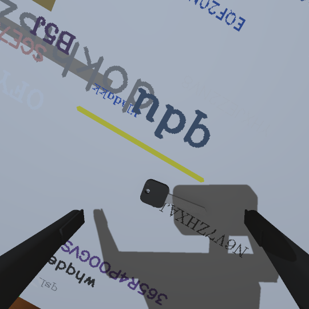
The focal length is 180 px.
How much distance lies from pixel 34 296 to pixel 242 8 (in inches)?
11.21

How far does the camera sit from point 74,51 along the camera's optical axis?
13.4 centimetres

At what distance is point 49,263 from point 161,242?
10.2 cm

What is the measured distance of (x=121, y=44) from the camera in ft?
0.418

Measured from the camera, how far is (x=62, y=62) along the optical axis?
13.6 cm

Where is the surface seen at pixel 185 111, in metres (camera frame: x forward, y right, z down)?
(0.128, 0.023, -0.031)

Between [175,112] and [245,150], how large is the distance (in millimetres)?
58

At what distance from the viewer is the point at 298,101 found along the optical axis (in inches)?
4.47

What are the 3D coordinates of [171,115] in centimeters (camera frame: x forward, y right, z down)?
(13.0, 1.2, -2.8)

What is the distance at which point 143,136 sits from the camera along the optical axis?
0.135 metres

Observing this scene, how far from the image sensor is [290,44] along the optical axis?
0.109 meters

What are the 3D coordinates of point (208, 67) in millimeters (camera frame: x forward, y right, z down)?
(120, 38, -60)

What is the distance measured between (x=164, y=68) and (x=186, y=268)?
0.157 m

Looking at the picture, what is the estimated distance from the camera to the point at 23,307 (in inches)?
9.36

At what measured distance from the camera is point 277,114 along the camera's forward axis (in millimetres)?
117

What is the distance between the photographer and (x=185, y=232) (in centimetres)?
14.2

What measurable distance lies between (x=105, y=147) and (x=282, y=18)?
0.488 ft
